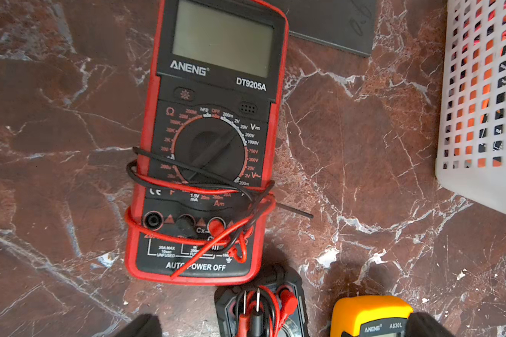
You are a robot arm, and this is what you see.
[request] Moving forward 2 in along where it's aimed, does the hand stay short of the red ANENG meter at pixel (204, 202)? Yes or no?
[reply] Yes
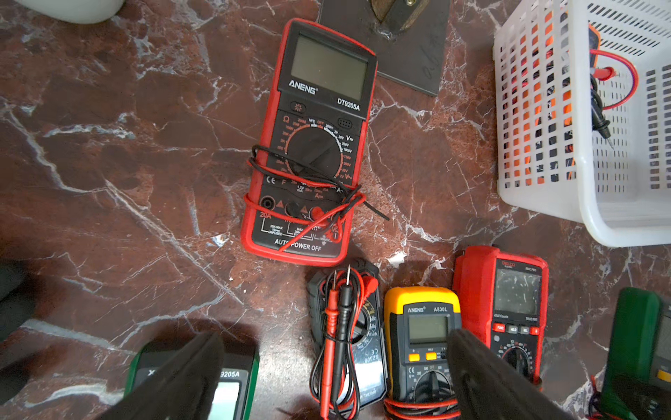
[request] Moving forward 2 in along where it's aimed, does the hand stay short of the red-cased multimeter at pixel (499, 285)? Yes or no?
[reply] Yes
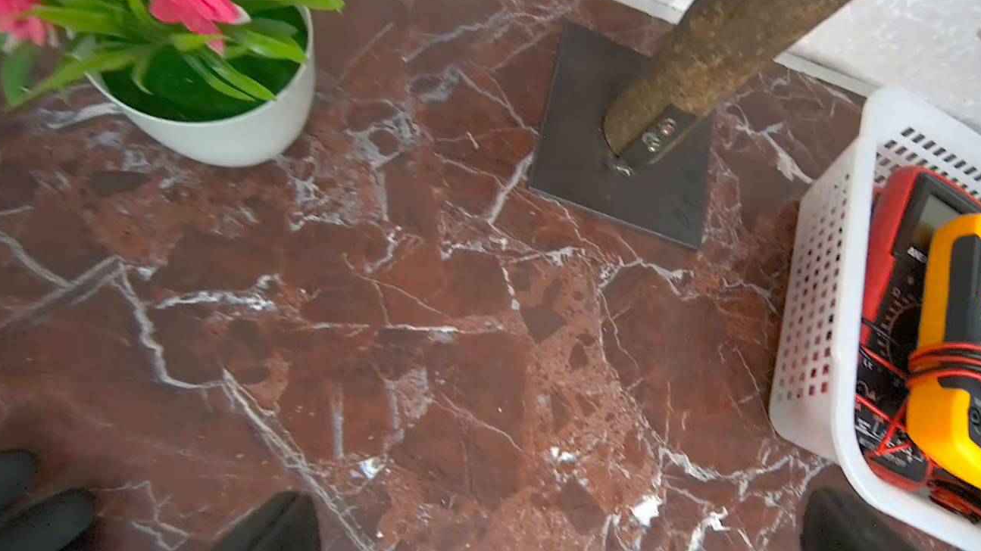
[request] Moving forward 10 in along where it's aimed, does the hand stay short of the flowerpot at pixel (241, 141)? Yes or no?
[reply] No
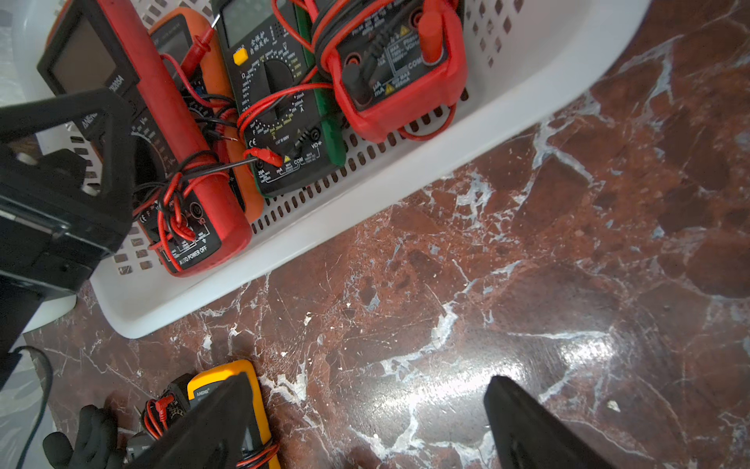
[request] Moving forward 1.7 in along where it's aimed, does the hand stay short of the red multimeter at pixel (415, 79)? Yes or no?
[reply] Yes
